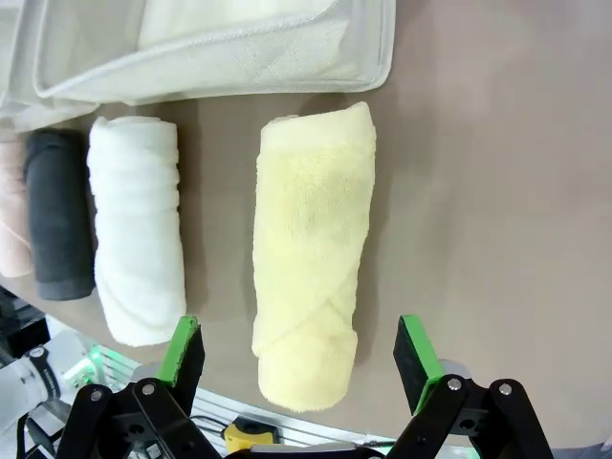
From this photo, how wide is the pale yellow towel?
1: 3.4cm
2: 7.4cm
2
